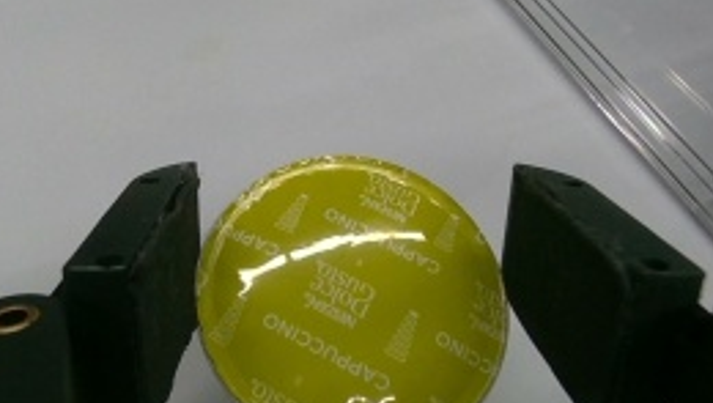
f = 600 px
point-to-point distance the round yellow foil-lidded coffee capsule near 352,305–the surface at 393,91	11.7 cm
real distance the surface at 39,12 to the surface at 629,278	20.8 cm
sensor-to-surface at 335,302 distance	9.1 cm
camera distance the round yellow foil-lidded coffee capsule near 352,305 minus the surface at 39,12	-10.8 cm
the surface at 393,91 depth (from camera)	19.6 cm
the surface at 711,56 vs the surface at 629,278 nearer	the surface at 629,278
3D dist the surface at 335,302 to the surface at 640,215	12.3 cm
